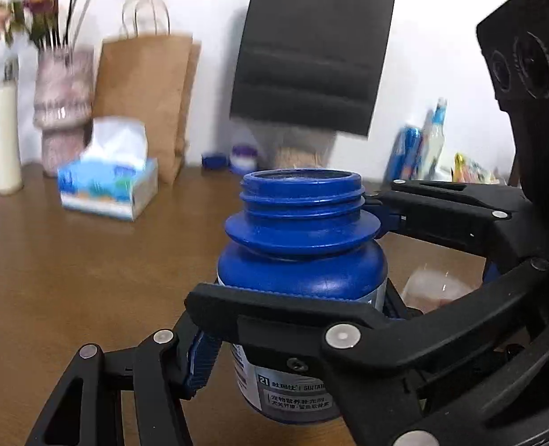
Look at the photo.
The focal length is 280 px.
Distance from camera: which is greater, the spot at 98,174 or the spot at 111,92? spot at 111,92
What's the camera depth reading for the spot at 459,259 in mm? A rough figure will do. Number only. 386
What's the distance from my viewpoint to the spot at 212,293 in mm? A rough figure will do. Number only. 69
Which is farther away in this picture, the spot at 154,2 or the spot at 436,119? spot at 436,119
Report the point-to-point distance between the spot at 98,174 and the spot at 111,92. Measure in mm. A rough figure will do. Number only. 210
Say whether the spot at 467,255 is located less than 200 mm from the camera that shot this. No.
